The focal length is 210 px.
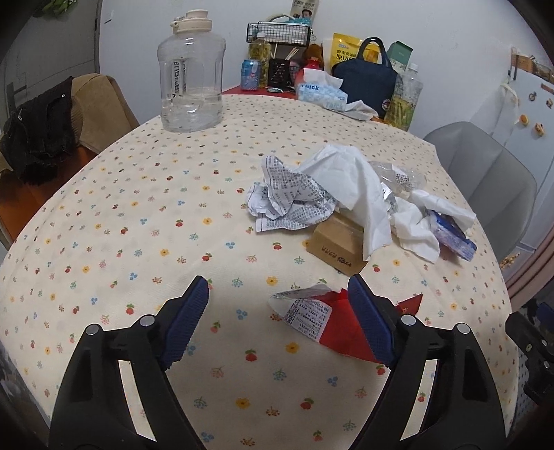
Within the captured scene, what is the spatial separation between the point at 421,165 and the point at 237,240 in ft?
1.358

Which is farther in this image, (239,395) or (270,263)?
(270,263)

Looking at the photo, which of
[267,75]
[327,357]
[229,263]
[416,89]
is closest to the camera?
[327,357]

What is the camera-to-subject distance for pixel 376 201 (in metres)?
0.132

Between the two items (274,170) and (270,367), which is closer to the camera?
(270,367)

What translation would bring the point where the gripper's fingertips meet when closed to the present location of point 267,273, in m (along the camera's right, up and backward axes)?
(-0.007, -0.004, -0.025)

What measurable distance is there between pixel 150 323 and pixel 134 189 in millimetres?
197

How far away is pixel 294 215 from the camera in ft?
0.580

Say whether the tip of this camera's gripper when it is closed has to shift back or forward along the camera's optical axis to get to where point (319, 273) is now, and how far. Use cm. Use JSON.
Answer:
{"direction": "forward", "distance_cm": 3.0}

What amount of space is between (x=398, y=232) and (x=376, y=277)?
0.050 m

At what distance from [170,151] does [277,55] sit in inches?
28.69

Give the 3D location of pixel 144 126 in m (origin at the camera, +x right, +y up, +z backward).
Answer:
(-0.267, 0.192, -0.338)

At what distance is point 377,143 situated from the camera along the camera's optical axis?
15.55 inches

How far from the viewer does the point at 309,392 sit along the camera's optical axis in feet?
0.316

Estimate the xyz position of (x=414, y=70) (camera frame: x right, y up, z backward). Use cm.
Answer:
(41.2, 45.3, -41.5)

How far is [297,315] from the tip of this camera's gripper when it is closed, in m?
0.031

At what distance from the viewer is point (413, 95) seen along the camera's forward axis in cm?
45.3

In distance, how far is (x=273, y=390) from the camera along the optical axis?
96mm

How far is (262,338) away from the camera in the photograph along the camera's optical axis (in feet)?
0.392

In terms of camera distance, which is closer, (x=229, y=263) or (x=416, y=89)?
(x=229, y=263)

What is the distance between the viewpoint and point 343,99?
505 mm

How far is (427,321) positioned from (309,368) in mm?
111

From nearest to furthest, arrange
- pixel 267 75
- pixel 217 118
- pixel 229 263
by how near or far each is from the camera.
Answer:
pixel 229 263
pixel 217 118
pixel 267 75

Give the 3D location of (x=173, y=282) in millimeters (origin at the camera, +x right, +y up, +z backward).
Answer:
(-76, -44, -138)

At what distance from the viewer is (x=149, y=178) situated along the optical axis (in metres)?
0.221

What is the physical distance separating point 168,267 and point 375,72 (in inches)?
29.45

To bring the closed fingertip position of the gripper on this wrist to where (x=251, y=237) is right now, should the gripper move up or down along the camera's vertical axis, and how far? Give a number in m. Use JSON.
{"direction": "up", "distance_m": 0.021}
